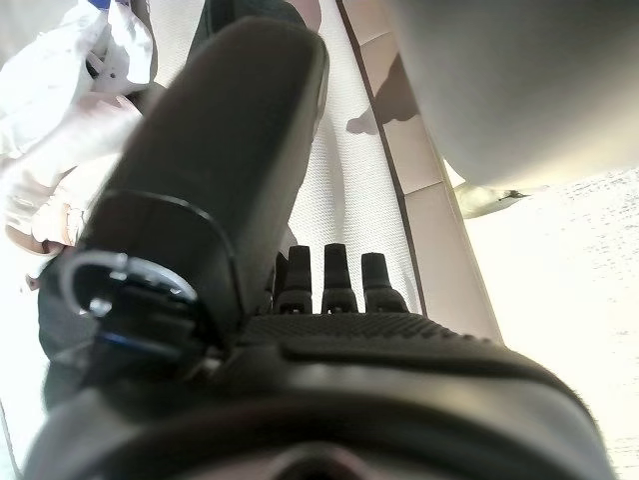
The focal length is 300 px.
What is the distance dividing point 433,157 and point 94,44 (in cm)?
41.1

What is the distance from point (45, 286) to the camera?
33.9 centimetres

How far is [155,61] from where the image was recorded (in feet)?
1.167

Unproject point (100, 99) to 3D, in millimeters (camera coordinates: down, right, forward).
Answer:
(-131, -185, 288)

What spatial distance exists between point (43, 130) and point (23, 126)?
0.096 ft

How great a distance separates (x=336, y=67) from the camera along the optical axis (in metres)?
0.410

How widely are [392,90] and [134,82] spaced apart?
325mm

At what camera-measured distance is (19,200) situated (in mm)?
270

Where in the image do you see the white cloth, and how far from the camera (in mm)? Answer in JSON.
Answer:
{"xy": [50, 81], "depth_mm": 282}

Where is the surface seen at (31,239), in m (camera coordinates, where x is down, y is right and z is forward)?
(0.002, -0.260, 0.299)

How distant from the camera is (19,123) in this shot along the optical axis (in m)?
0.283

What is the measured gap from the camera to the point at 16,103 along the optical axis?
28.4 cm

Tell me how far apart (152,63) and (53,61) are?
0.098 meters

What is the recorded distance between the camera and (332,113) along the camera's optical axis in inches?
15.98

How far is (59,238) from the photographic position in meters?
0.311
